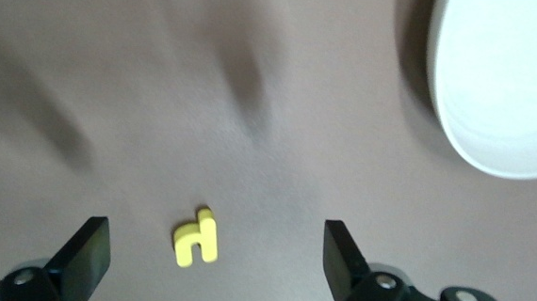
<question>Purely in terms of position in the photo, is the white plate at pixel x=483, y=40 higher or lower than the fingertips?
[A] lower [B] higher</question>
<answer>B</answer>
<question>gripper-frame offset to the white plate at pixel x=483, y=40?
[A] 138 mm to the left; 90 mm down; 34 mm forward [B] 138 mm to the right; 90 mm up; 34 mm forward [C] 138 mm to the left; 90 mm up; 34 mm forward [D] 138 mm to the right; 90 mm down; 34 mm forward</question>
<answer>B</answer>
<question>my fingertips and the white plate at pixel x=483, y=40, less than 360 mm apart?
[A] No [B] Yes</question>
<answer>B</answer>
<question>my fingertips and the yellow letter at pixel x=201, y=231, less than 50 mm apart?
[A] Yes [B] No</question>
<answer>A</answer>
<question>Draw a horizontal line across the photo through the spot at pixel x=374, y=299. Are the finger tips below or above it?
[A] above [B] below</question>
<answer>A</answer>
